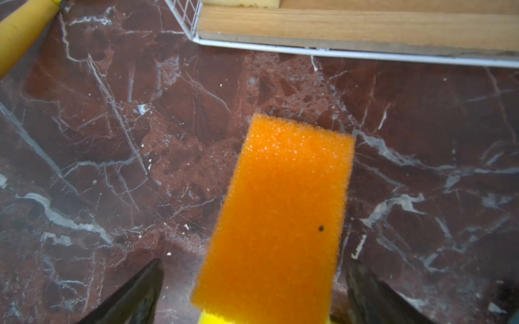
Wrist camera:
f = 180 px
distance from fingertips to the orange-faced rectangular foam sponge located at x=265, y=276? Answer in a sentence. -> From the fingertips, the distance to the orange-faced rectangular foam sponge located at x=265, y=276 comes to 1.0 cm.
